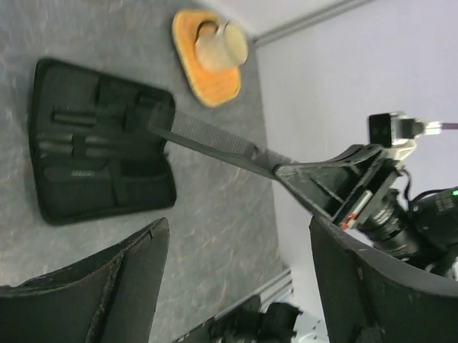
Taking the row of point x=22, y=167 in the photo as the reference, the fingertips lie below it.
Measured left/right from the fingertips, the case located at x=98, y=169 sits 21 centimeters left.
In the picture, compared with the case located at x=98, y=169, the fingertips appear lower.
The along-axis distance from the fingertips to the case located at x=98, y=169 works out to 21 centimeters.
